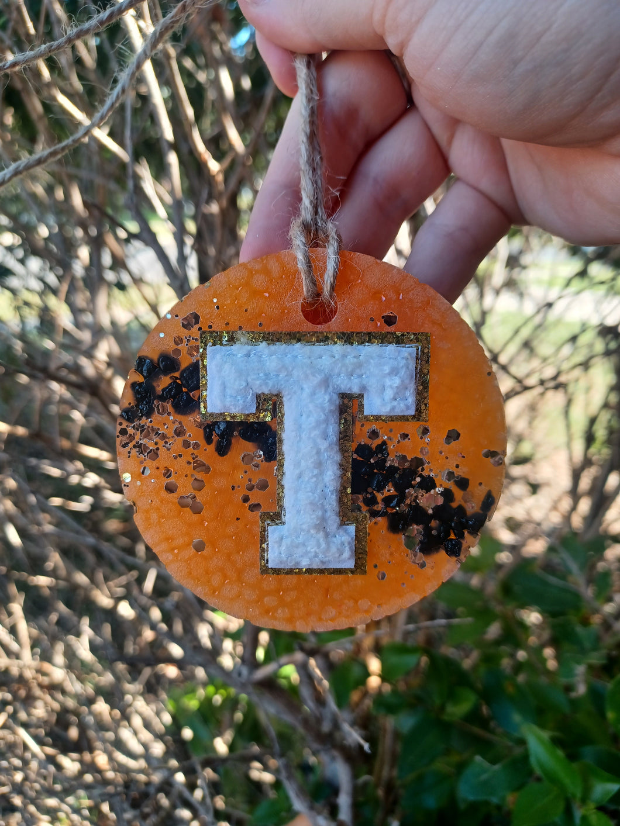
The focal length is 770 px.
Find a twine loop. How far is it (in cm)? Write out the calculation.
Position in the image: (312, 193)
Edge pixels: (305, 54), (317, 300)
Apparent span = sqrt((317 - 305)**2 + (300 - 54)**2) = 246 px
Actual span ~ 5.0 cm
Distance = focal length * actual span / apparent span = 770 * 5.0 / 246 = 15.7 cm
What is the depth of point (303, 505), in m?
0.16
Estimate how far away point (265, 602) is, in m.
0.16
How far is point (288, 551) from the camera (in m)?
0.16
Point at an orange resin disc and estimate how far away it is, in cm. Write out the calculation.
Position in the image: (372, 448)
Edge pixels: (117, 448), (504, 438)
Apparent span = sqrt((504 - 117)**2 + (448 - 438)**2) = 387 px
Actual span ~ 8.1 cm
Distance = focal length * actual span / apparent span = 770 * 8.1 / 387 = 16.1 cm
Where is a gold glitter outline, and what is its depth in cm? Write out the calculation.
Position in the image: (345, 426)
Edge pixels: (316, 332), (319, 573)
Apparent span = sqrt((319 - 316)**2 + (573 - 332)**2) = 241 px
Actual span ~ 5.0 cm
Distance = focal length * actual span / apparent span = 770 * 5.0 / 241 = 16.0 cm
